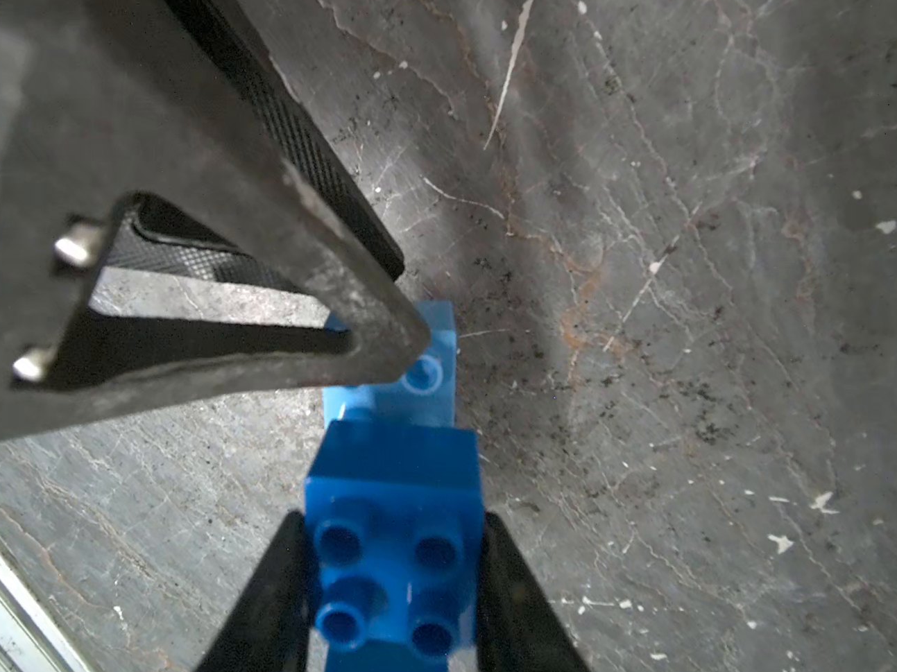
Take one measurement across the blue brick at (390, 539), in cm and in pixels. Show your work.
Physical size ~ 2.9 cm
Opposite edges: (309, 533), (479, 547)
Size in pixels = sqrt((479 - 309)**2 + (547 - 533)**2) = 171 px
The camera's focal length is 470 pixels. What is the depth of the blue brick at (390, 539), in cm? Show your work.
Depth = focal length * physical size / size in pixels = 470 * 2.9 / 171 = 8.0 cm
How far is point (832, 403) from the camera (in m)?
0.18
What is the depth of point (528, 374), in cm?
19.1
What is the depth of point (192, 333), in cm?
8.6
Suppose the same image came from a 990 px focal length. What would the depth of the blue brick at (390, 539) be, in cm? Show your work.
Depth = focal length * physical size / size in pixels = 990 * 2.9 / 171 = 16.8 cm
